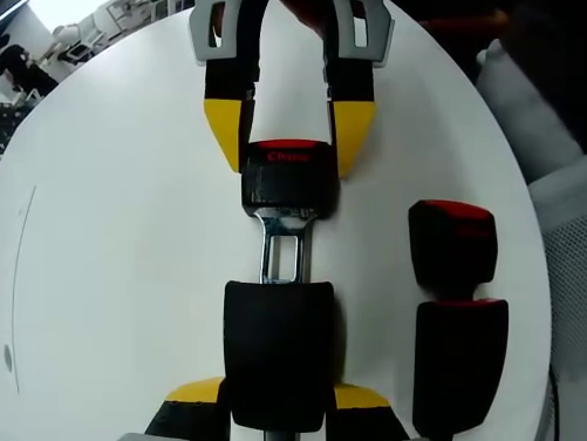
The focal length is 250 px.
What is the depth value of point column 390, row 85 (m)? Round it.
Around 0.19 m.

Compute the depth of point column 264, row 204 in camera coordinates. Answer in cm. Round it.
The depth is 13 cm.

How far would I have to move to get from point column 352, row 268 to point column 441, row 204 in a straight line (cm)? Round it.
Around 6 cm, point to point.

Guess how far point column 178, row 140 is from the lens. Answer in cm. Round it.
18 cm, roughly.

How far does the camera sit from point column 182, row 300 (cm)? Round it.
It's 14 cm away.

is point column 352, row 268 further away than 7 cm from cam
yes

